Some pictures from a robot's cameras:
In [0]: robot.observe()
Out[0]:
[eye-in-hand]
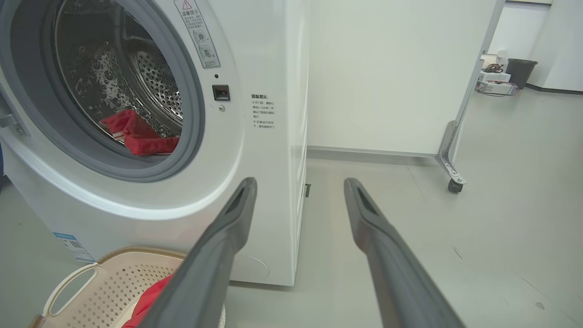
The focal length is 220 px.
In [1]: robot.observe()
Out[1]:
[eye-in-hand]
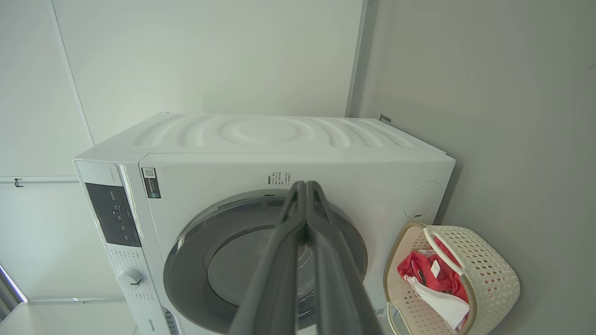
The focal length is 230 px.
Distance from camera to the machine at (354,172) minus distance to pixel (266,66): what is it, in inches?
-18.8
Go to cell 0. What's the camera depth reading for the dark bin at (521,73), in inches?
95.8
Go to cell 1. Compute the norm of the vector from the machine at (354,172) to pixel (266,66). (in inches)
28.1
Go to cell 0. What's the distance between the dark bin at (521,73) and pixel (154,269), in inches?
151.7
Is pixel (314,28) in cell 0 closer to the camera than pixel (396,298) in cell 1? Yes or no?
No.
